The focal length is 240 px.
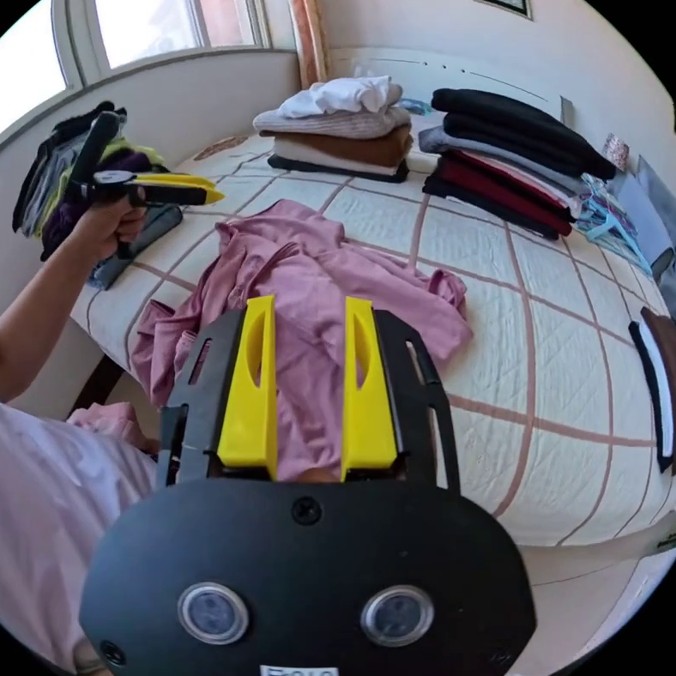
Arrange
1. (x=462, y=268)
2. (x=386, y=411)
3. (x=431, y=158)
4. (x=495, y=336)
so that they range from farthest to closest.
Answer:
(x=431, y=158)
(x=462, y=268)
(x=495, y=336)
(x=386, y=411)

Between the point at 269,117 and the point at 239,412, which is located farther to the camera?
the point at 269,117

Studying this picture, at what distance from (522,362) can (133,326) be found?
1.977ft

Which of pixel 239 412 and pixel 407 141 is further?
pixel 407 141

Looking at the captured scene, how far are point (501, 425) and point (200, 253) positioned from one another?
1.784 ft

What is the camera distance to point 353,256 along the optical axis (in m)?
0.343

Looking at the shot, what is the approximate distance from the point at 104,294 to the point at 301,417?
519 millimetres

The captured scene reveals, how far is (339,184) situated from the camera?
0.525m

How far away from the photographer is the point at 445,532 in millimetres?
43

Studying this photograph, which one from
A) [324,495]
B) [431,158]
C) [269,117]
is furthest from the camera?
[431,158]

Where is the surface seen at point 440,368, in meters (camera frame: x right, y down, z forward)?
(0.119, 0.035, 0.267)

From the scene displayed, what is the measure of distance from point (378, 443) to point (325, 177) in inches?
26.09

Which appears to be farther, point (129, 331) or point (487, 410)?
point (129, 331)

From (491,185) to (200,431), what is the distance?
0.638m

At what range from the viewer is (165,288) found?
347 millimetres

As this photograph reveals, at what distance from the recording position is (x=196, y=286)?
34.4 cm

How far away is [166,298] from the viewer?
1.105ft

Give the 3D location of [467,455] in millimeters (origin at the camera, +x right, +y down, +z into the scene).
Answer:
(142, 125, 223)

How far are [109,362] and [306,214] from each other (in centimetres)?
127.9

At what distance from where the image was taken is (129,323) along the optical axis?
0.327m

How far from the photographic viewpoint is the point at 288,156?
21.69 inches

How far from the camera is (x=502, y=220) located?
457mm

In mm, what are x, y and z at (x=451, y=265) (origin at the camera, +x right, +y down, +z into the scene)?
(188, -116, 363)
